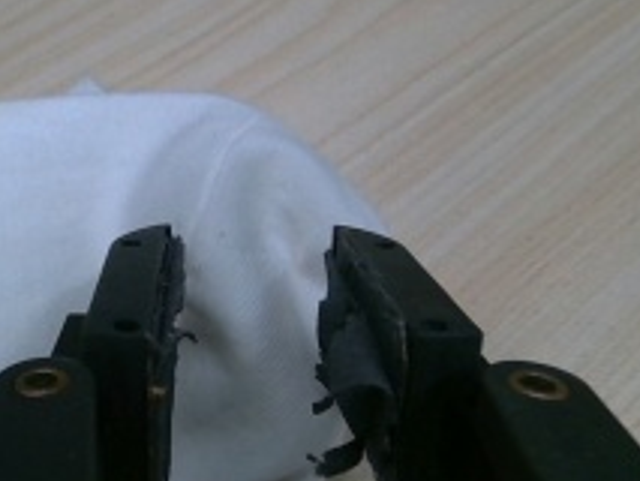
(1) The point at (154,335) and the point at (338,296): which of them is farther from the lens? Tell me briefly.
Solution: Probably the point at (338,296).
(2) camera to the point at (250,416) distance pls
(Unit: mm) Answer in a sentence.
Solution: The depth is 92 millimetres.
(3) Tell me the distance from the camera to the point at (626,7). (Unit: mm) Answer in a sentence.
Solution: I'd estimate 185 millimetres.
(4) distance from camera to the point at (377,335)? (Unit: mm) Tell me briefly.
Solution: Estimated at 83 millimetres.
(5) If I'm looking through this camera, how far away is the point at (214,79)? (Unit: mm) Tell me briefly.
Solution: Maybe 154 millimetres.
